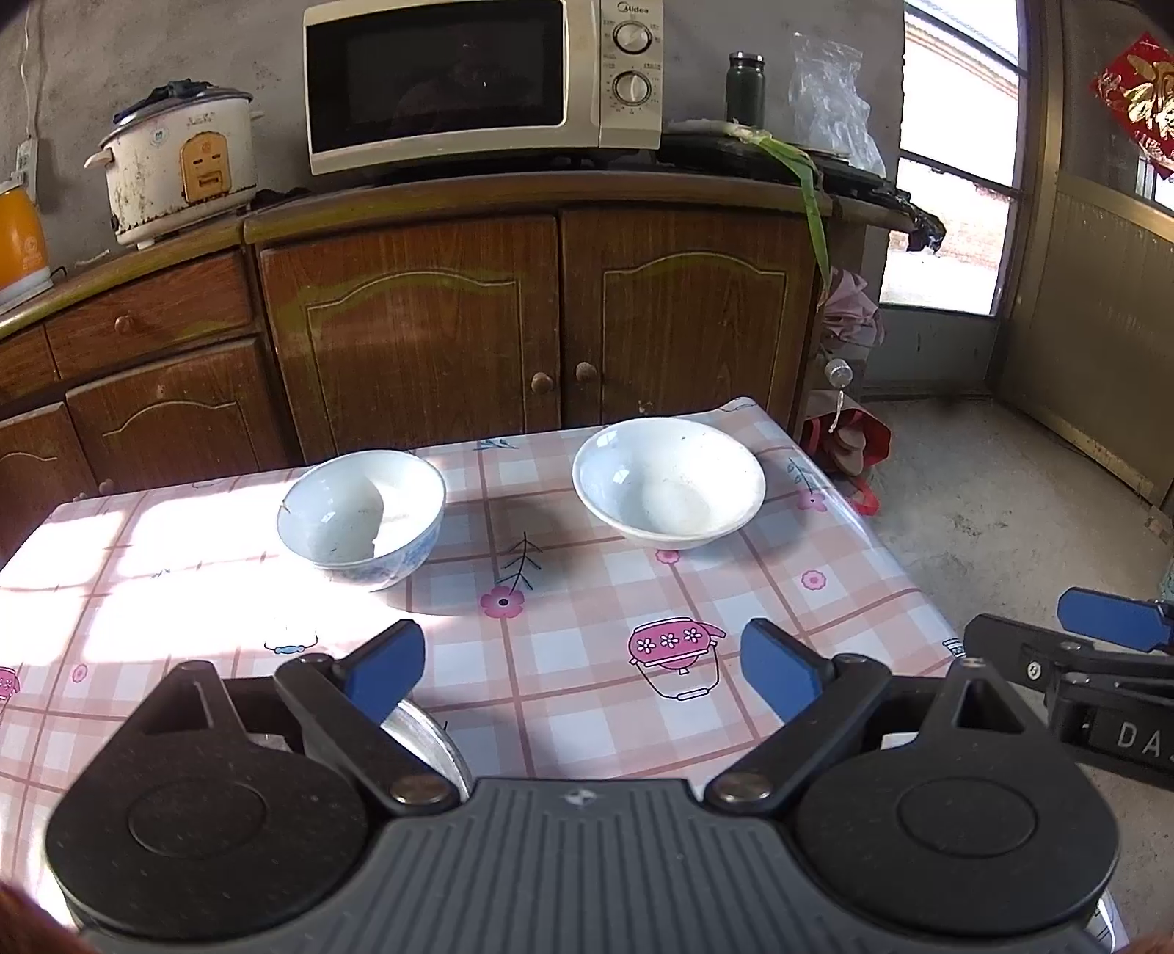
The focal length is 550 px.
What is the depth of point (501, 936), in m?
0.037
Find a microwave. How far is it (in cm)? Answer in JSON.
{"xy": [401, 78], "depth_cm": 49.8}
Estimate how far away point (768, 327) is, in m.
0.732
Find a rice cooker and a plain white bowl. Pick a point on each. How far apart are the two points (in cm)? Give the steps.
Rice cooker: at (177, 153), depth ≈ 50.6 cm
Plain white bowl: at (670, 481), depth ≈ 47.9 cm
Difference across the image ≈ 83.1 cm
Depth difference = 50.6 - 47.9 = 2.7 cm
Straight-line distance = √(difference across the image² + depth difference²) = √(83.1² + 2.7²) = 83.1 cm
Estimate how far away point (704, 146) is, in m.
0.668
